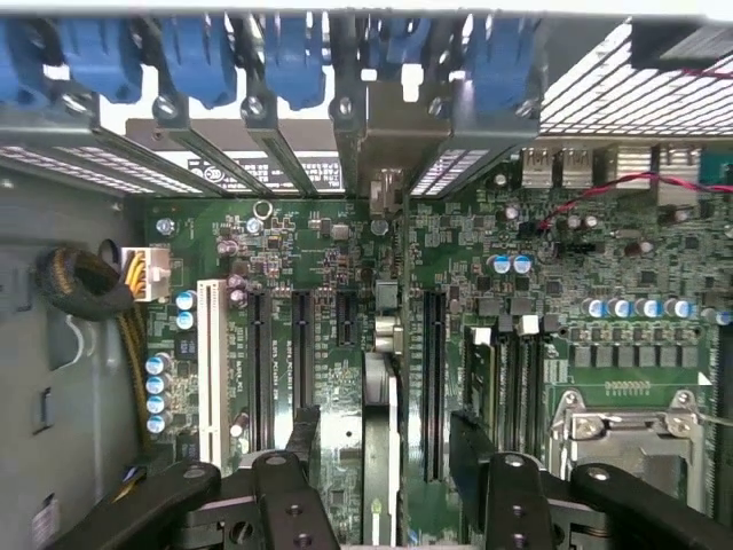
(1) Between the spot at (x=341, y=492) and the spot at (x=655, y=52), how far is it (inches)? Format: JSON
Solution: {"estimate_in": 8.1}
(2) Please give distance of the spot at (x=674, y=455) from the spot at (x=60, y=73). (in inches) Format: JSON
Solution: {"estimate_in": 11.0}
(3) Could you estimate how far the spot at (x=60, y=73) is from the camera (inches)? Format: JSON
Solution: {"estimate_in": 3.9}
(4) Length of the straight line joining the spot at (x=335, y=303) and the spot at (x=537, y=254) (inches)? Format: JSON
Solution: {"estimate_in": 3.9}
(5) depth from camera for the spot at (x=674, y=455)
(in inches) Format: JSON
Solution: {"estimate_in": 8.5}
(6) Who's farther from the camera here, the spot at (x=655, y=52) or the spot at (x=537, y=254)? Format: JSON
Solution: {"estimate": "spot at (x=537, y=254)"}
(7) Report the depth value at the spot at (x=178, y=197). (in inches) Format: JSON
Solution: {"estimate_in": 8.2}
